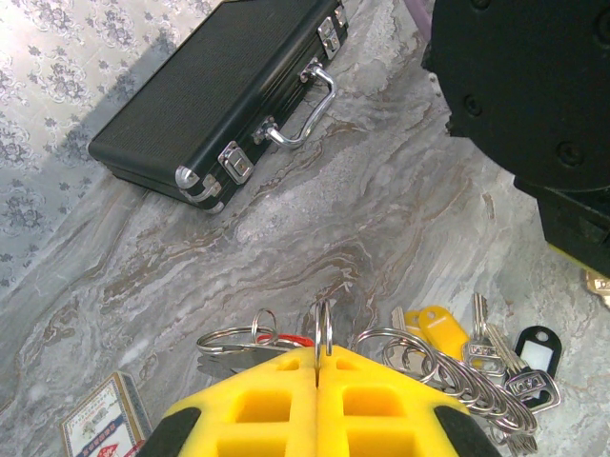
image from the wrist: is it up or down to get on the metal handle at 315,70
Up, toward the metal handle at 315,70.
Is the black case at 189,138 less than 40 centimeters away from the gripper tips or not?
yes
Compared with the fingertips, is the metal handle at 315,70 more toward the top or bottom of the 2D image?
The metal handle at 315,70 is closer to the top edge than the fingertips.
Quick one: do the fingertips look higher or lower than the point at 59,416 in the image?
The fingertips are higher in the image.
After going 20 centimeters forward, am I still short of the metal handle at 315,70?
yes
